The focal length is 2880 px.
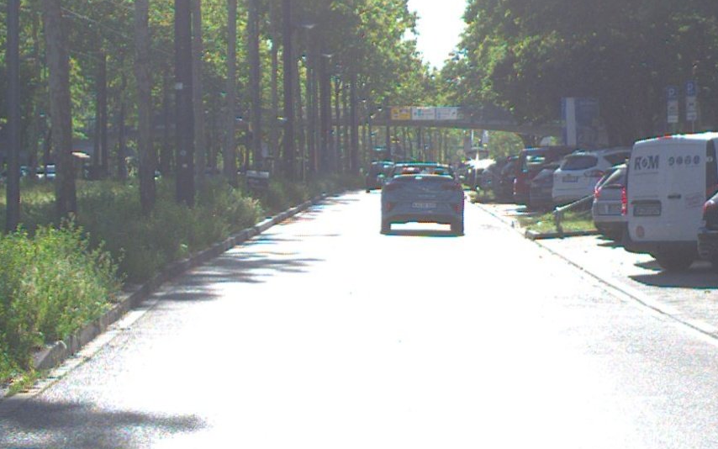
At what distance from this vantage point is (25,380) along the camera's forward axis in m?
19.2

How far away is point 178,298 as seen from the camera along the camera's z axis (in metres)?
30.3

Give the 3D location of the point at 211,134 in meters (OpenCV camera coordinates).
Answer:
(-2.67, -1.61, 52.39)

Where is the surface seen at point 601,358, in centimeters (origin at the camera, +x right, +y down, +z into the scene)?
(188, 103, 2234)

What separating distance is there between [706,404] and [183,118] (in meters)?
28.4

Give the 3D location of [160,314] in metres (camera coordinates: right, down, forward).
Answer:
(-1.86, 0.84, 27.04)

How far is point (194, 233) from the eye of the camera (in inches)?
1527

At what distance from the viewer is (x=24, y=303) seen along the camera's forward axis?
20.9m

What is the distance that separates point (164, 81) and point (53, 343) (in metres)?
25.1

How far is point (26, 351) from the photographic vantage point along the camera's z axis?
65.4 feet

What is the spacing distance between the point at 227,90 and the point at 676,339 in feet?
110

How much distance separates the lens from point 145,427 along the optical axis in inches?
641

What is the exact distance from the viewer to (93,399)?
18.1 m

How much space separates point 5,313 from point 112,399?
2.53m

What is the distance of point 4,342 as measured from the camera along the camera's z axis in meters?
19.9

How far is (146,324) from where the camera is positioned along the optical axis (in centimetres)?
2551
